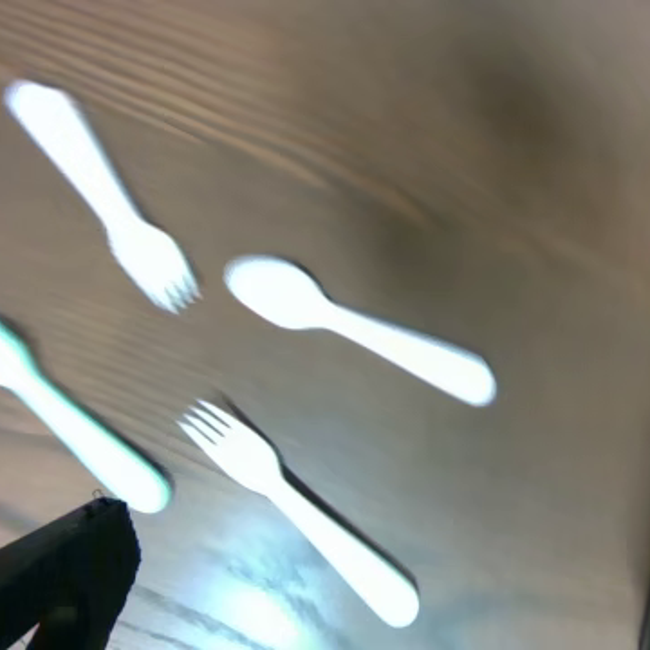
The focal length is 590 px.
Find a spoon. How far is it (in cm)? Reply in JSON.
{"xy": [356, 333], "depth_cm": 34.1}
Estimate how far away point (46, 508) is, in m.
0.32
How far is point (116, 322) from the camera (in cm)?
33.4
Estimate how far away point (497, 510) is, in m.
0.33
